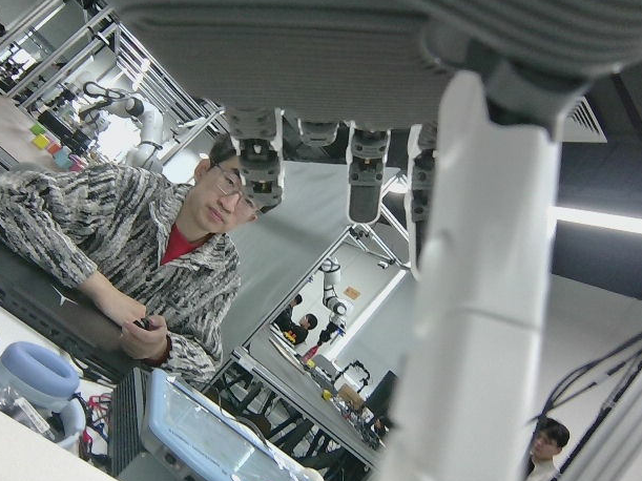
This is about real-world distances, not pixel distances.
For the log: distance between point (420, 326) and point (119, 322)?
=> 39 in
Find the depth of point (519, 300).
=> 3 in
Would you say point (463, 417) is behind point (1, 180), depth-wise, from the camera's view? Reply YES or NO.
=> NO
Depth estimate for point (119, 322), please.
=> 38 in
i need the depth for point (94, 190)
=> 41 in
Give me the direct distance from point (463, 417) to point (1, 180).
=> 42 in
Can you tell if point (420, 326) is closer to the camera than point (100, 406)? Reply YES or NO.
=> YES
how far is it point (519, 300) to point (94, 190)
=> 43 in
